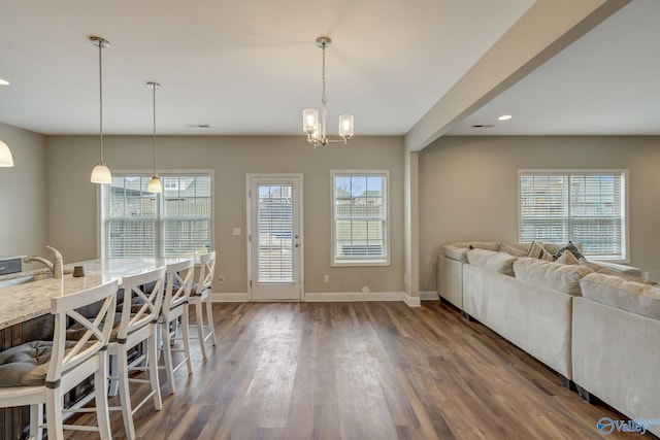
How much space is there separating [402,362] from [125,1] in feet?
11.4

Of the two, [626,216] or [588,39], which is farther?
[626,216]

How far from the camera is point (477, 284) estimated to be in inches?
157

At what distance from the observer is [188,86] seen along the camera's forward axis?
3350 millimetres

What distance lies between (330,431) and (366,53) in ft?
9.24

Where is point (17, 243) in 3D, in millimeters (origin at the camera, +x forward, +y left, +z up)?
(4711, 4524, -343)

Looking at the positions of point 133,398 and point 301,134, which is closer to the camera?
point 133,398

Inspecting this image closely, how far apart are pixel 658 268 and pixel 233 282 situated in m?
7.00

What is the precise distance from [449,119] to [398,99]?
63cm

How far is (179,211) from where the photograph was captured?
5336mm

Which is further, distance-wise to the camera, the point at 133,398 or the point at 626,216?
the point at 626,216

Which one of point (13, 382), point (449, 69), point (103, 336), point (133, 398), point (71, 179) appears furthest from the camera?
point (71, 179)

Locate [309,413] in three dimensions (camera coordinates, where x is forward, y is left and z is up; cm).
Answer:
(227, 14, -135)

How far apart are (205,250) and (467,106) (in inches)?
170

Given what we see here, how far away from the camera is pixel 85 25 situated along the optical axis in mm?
2287

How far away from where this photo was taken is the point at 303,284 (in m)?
5.31

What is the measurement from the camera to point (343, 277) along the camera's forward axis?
5.34m

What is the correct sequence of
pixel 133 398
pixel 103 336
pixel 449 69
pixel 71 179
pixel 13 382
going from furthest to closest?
pixel 71 179
pixel 449 69
pixel 133 398
pixel 103 336
pixel 13 382

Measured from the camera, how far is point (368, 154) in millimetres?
5363

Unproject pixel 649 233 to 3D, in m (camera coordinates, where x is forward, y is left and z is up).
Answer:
(5.44, -5.32, -0.22)

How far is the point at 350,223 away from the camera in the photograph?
5.40m

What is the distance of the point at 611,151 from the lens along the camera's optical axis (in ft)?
18.1

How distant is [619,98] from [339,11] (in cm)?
367
